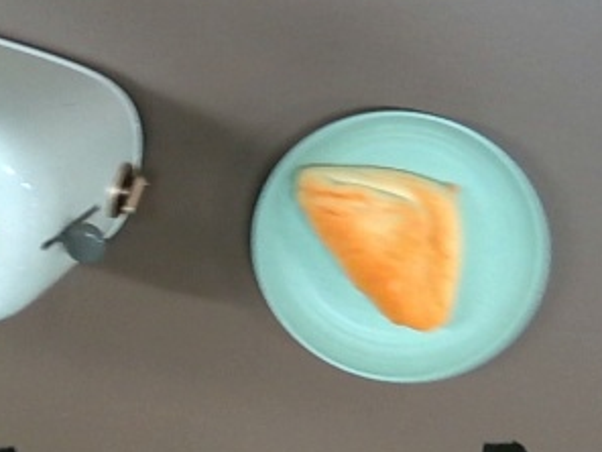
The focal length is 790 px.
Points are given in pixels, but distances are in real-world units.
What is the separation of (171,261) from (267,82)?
0.518ft

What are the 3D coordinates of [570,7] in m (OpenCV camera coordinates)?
(0.172, -0.140, 0.489)

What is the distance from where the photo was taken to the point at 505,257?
54.2 centimetres

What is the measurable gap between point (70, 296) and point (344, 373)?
8.76 inches

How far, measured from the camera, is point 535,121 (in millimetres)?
518

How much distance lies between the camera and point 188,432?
649mm

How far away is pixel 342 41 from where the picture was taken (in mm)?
519

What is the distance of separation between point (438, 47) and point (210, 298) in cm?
25.2

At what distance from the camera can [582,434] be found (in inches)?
23.38

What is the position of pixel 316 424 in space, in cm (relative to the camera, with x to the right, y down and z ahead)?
(1.2, 15.5, 62.7)

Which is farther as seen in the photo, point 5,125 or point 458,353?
point 458,353

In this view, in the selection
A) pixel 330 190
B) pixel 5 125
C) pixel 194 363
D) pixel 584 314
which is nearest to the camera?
pixel 5 125

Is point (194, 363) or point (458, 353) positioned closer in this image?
point (458, 353)

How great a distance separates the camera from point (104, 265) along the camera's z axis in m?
0.607

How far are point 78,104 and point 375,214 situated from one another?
201 millimetres

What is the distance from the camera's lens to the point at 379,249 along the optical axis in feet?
1.691

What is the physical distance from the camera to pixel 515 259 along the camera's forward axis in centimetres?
54.1

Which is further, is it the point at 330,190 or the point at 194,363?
the point at 194,363

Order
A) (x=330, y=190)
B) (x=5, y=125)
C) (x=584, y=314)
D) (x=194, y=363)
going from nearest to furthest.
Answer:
(x=5, y=125) < (x=330, y=190) < (x=584, y=314) < (x=194, y=363)

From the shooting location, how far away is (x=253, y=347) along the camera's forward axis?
0.612m

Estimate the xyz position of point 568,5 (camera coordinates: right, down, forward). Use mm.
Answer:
(171, -141, 489)

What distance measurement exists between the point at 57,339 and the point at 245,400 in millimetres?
158

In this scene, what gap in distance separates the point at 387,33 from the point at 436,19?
33 millimetres
